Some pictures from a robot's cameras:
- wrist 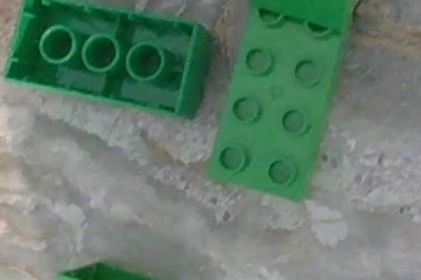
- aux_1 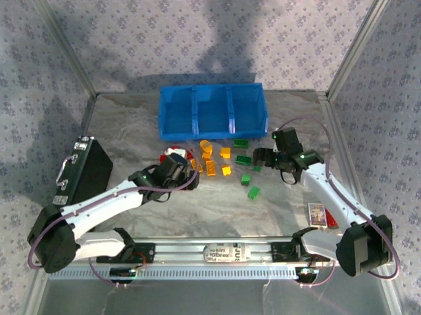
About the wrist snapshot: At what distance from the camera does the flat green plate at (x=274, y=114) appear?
21.6 centimetres
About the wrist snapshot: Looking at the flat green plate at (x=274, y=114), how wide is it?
3.2 centimetres
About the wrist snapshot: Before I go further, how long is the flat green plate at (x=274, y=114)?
5.4 centimetres
